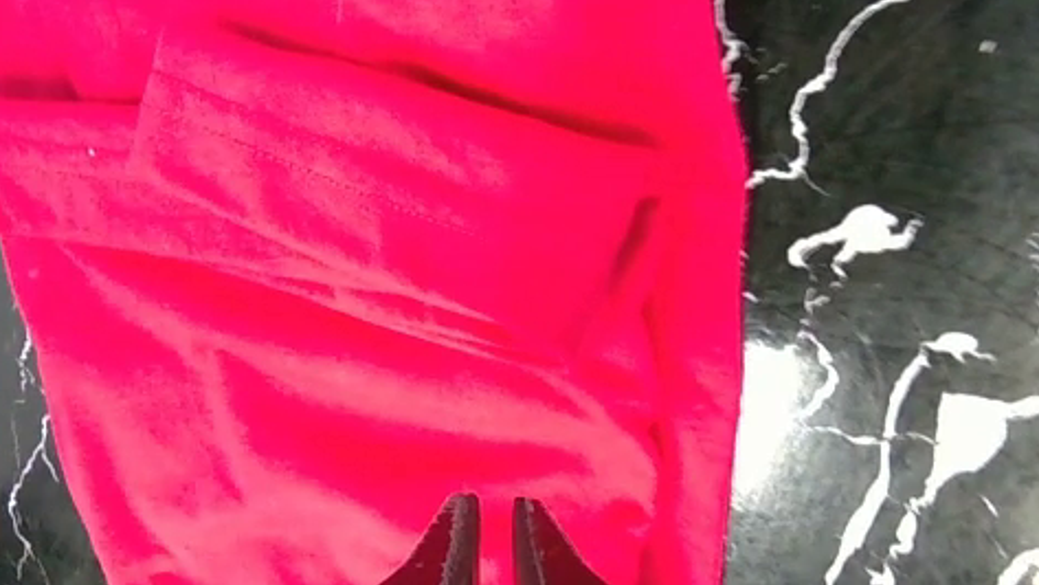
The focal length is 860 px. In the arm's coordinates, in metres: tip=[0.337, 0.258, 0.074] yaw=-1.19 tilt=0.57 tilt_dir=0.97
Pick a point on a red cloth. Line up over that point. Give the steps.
Red cloth: at (350, 159)
Going straight down, the gripper lands at: (567, 409)
Offset right in the picture ≈ -0.040 m
Offset up in the picture ≈ 0.054 m
Picture right, in the arm's axes = (cos(yaw), sin(yaw)) = (cos(-1.19), sin(-1.19)) = (0.372, -0.928)
Picture up, in the arm's axes = (-sin(yaw), cos(yaw)) = (0.928, 0.372)
Move = offset right * picture right + offset up * picture up = -0.040 * (0.372, -0.928) + 0.054 * (0.928, 0.372) = (0.035, 0.057) m
Goal = tip + move = (0.337, 0.258) + (0.035, 0.057) = (0.372, 0.315) m
Distance to move = sqrt(0.035^2 + 0.057^2) = 0.067 m
Already lined up (within 0.02 m)? 0.067 >= 0.02, so no
